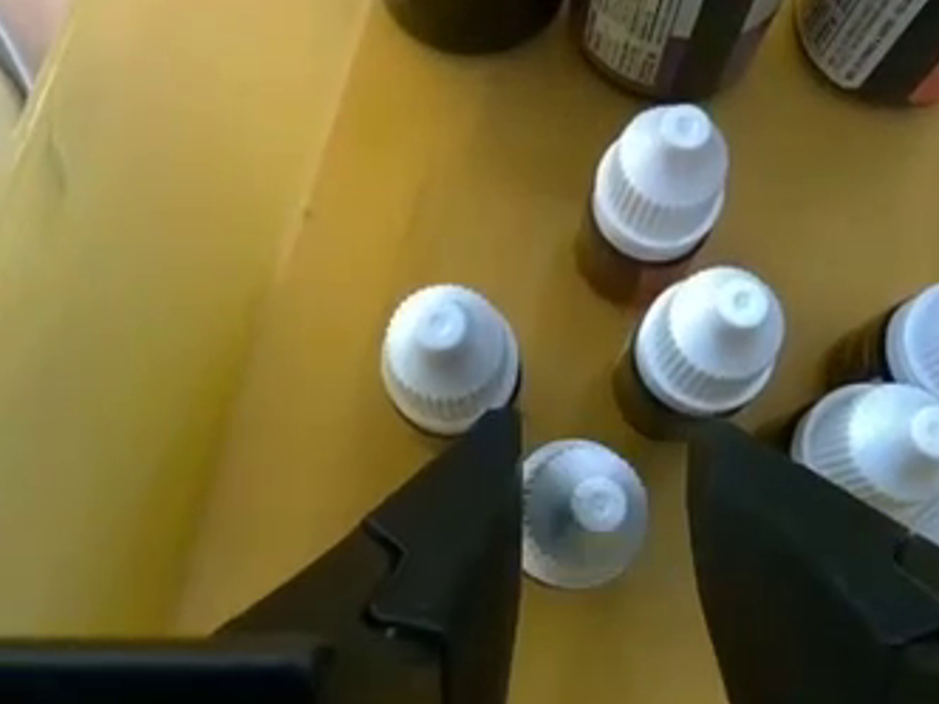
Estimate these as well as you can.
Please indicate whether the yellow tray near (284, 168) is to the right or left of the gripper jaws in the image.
Left.
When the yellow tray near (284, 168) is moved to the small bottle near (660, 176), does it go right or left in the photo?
Right.
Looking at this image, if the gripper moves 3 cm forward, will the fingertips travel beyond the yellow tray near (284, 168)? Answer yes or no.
No.
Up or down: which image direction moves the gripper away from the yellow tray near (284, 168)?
Down.
